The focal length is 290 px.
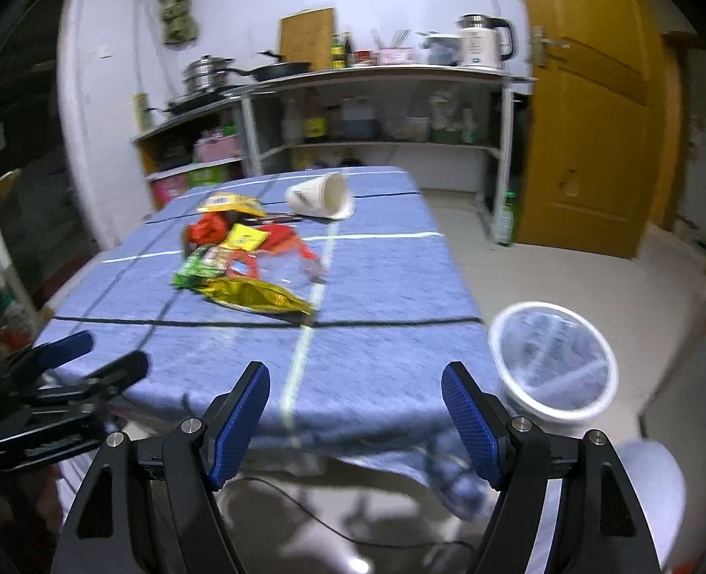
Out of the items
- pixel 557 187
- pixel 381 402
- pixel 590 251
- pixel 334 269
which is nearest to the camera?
pixel 381 402

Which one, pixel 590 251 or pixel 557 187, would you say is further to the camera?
pixel 590 251

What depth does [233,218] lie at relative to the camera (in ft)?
1.277

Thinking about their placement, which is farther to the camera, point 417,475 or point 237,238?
point 237,238

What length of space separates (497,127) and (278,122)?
1.064 meters

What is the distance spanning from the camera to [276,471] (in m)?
0.492

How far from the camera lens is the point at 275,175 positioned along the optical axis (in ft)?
2.139

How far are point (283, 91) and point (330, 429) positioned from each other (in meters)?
1.486

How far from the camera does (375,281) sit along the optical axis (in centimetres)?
28.1

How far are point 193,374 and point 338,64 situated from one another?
4.779 feet

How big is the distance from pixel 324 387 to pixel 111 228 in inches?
61.27

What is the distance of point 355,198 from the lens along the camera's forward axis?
0.477 metres

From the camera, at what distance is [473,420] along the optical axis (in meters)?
0.078

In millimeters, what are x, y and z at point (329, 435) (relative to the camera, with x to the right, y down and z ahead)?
(-16, 102, 180)

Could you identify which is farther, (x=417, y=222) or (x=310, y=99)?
(x=310, y=99)

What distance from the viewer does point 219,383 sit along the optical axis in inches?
7.50

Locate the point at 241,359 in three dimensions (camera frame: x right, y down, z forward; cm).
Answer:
(-8.7, 5.6, 20.9)

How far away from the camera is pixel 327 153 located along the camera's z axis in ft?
4.495

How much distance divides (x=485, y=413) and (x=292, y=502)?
0.552 meters

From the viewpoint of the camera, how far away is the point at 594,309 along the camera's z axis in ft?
2.517

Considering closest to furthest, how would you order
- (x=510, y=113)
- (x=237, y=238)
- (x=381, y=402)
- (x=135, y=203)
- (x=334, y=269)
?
(x=381, y=402) < (x=334, y=269) < (x=237, y=238) < (x=510, y=113) < (x=135, y=203)

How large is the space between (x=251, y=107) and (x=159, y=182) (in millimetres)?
712

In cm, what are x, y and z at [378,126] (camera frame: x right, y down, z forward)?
(12.1, -75.6, 120.1)
